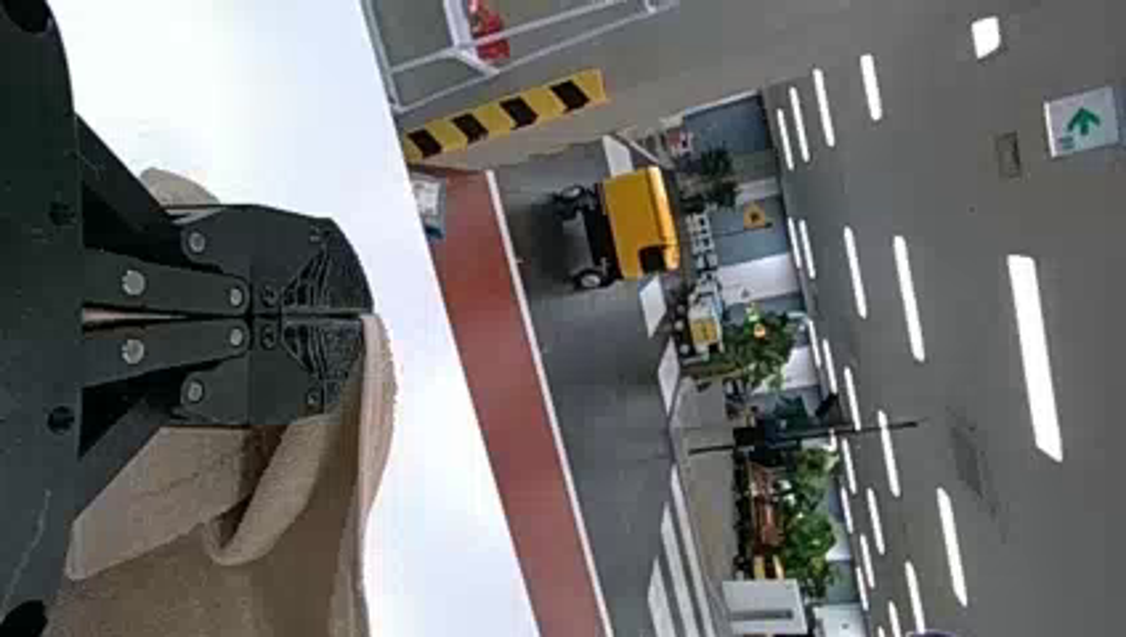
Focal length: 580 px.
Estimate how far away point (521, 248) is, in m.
3.27
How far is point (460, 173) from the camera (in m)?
2.68
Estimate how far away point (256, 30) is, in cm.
42.0
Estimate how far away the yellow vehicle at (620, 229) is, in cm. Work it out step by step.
Physical size ≈ 70.0 cm
Edge pixels: (609, 179), (632, 278)
Size in the image = √((632 - 609)² + (278 - 179)²) = 102 px
Distance = focal length · physical size / size in the image = 580 · 70.0 / 102 = 398.0 cm
